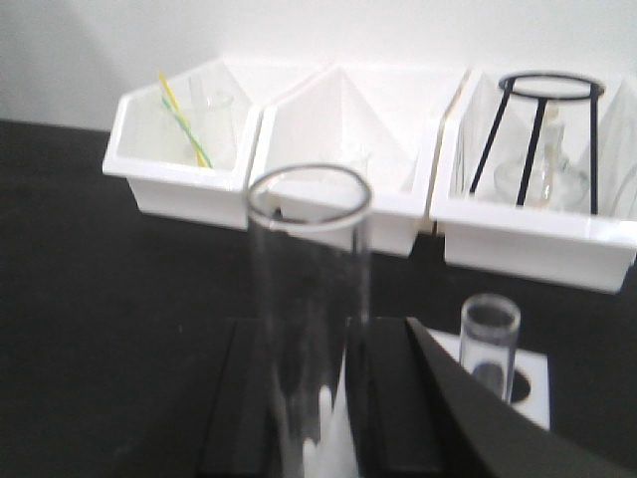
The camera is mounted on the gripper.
Report the depth value at the spot at pixel (604,115).
I'd say 50 cm.

Report the depth value at the spot at pixel (487,60).
I'd say 53 cm.

Report the depth value at the spot at pixel (277,342).
I'd say 9 cm.

